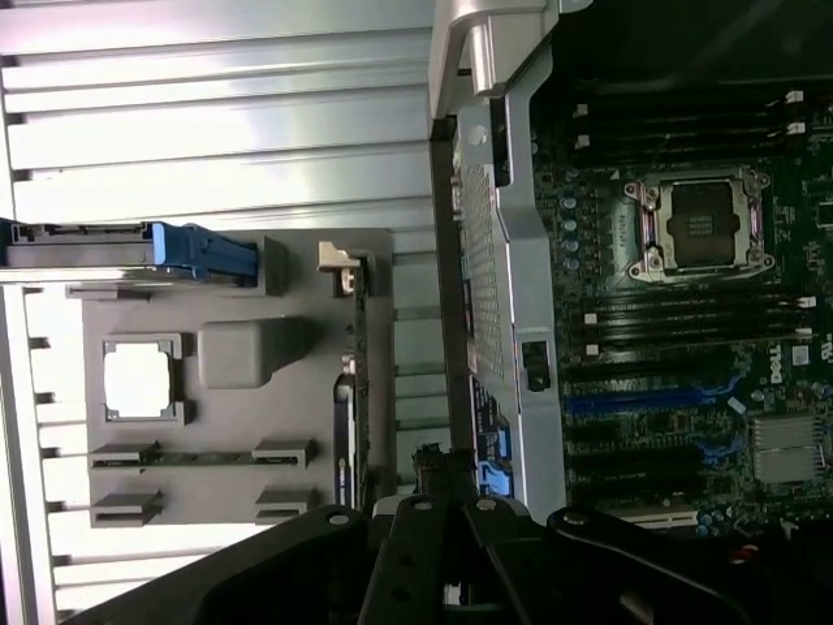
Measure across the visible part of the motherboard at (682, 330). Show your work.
True span ≈ 29.3 cm
Opposite edges: (682, 94), (682, 527)
Span in the image = 527 − 94 = 433 px
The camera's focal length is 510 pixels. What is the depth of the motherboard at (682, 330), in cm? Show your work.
Depth = focal length × true span / span in the image = 510 × 29.3 / 433 = 34.5 cm
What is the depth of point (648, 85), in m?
0.34
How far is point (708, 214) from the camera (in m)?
0.35
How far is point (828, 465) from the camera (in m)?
0.35
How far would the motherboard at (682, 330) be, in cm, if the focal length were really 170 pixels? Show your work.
Depth = focal length × true span / span in the image = 170 × 29.3 / 433 = 11.5 cm
